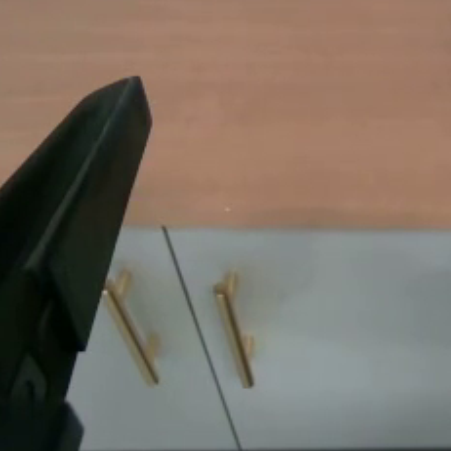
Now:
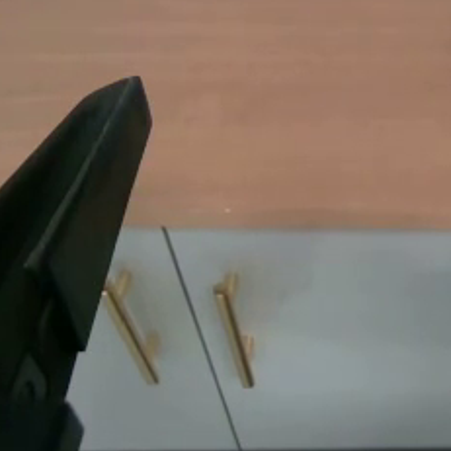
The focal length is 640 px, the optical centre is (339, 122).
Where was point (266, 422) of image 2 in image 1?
[267, 422]
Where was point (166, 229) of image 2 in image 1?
[166, 228]
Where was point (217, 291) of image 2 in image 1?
[217, 291]
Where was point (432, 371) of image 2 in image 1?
[432, 371]
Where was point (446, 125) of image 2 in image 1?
[445, 125]
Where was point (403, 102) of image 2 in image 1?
[402, 102]
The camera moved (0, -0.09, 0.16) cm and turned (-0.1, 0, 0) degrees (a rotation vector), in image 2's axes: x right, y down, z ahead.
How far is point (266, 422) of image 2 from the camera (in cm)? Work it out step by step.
Same point in image 1: (267, 422)
Lens distortion: small
With the camera's turn undone = (267, 422) rotated by (0.1, 0, 0) degrees = (267, 421)
Disparity in x = 267 − 266 = 1 px, too small to triangulate
Depth by eye ≈ 66.7 cm
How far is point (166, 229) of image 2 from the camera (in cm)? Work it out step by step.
Same point in image 1: (166, 228)
Lens distortion: small
With the camera's turn undone = (166, 228) rotated by (0.1, 0, 0) degrees = (166, 227)
Disparity in y = 227 − 229 = -2 px, too small to triangulate
Depth by eye ≈ 40.7 cm
